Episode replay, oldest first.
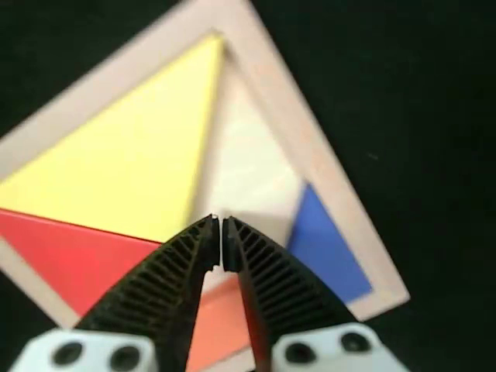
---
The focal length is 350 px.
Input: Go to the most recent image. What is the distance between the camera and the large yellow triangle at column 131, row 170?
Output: 12.3 cm
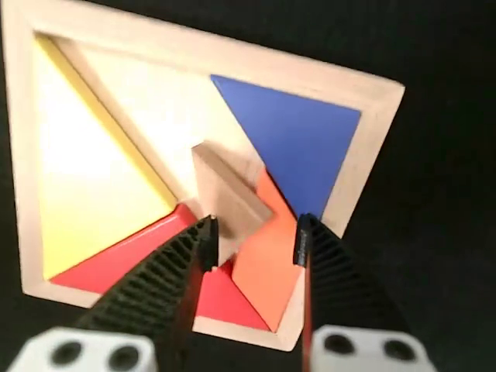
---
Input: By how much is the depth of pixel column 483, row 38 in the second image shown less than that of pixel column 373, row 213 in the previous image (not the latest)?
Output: 2.3 cm
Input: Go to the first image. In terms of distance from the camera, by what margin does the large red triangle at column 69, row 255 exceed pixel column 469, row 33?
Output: 2.3 cm
